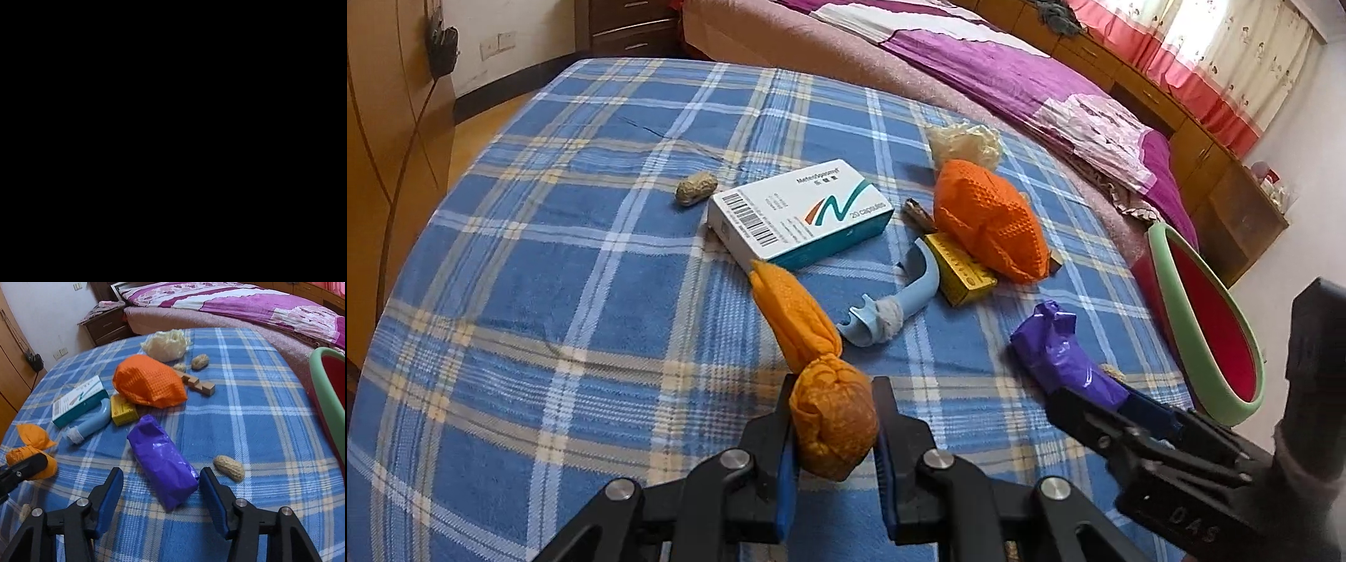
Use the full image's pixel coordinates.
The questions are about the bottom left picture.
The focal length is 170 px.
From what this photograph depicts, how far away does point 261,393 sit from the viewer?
17.7 centimetres

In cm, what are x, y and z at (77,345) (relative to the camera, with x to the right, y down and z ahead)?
(-110.1, -92.4, 157.3)

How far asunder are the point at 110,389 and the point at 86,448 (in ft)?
0.342

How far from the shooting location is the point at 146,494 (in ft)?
0.415

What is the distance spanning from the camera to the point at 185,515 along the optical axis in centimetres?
11.1

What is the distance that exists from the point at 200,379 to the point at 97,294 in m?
2.007

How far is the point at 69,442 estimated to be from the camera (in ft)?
0.543

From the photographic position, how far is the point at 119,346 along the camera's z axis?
34.5 centimetres

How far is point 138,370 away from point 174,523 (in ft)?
0.471

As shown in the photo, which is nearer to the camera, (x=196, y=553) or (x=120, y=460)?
(x=196, y=553)

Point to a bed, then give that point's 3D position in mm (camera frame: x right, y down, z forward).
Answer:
(240,304), at (347, -584, 614)

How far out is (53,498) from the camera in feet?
0.432

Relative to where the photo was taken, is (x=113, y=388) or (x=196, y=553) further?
(x=113, y=388)

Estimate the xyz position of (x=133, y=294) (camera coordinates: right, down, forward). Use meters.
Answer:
(-0.389, -1.392, 1.349)

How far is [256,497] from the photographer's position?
10.8cm

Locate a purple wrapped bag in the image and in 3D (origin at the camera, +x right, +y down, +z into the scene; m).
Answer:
(162,462), at (-0.007, 0.029, 0.118)

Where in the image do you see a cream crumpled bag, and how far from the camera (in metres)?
[165, 344], 0.221 metres

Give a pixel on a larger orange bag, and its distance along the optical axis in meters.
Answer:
[148, 382], 0.157 meters

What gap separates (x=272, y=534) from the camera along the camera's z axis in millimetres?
60

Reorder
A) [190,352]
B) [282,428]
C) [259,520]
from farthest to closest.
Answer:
[190,352] > [282,428] > [259,520]

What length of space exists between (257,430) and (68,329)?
81.34 inches

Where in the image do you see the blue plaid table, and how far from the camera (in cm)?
(253, 430), 14.7 cm

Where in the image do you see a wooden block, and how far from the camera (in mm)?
[199,385], 195 mm
